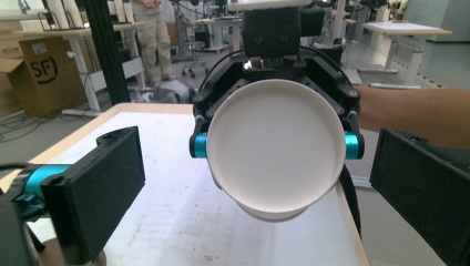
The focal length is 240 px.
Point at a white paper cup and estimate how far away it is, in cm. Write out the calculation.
Pixel: (276, 146)
Edges: (228, 98), (323, 194)
Apparent span = sqrt((323 - 228)**2 + (194 - 98)**2) = 135 px
True span ~ 6.8 cm
Depth = focal length * true span / apparent span = 240 * 6.8 / 135 = 12.1 cm
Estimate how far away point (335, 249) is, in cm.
27.2
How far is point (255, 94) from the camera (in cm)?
13.0
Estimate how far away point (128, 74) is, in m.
2.394
